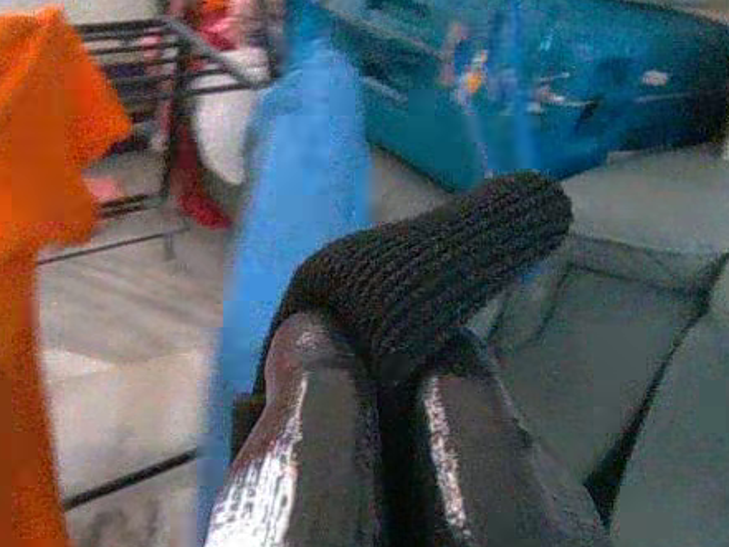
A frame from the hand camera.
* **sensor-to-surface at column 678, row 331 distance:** 65.3 cm.
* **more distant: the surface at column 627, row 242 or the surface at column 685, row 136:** The surface at column 685, row 136.
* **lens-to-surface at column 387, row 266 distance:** 8.1 cm.
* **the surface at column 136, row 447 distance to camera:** 96.2 cm.
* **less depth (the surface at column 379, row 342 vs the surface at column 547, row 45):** The surface at column 379, row 342.
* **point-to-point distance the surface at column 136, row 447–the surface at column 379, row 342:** 98.1 cm.
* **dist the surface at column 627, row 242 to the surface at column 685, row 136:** 28.4 cm.
